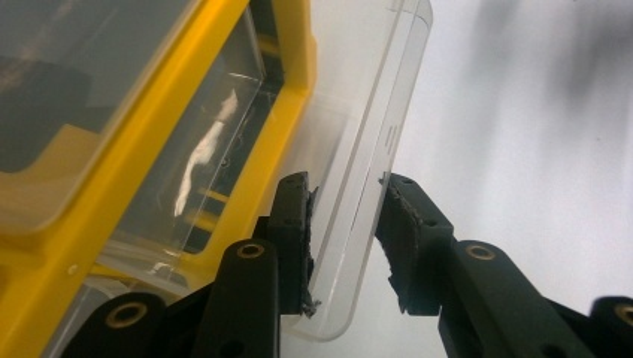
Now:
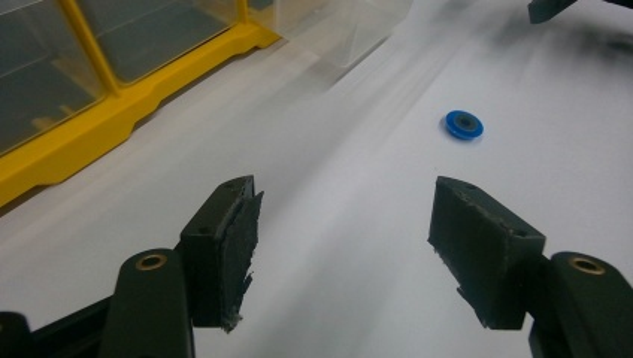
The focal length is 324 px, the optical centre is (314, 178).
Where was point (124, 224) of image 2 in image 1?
out of view
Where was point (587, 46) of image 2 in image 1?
out of view
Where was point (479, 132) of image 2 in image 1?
out of view
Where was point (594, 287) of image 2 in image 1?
on the gripper
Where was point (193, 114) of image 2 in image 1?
out of view
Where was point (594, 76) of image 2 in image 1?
out of view
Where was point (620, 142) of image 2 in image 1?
out of view
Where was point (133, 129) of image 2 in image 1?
out of view
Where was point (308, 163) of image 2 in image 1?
out of view
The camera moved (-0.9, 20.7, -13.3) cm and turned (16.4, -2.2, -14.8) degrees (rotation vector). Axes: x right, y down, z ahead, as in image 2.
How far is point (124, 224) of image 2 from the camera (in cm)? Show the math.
In image 1: out of view, so can't triangulate
Depth ≈ 18.7 cm
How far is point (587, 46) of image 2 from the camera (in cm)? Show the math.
In image 1: out of view, so can't triangulate
Depth ≈ 35.2 cm
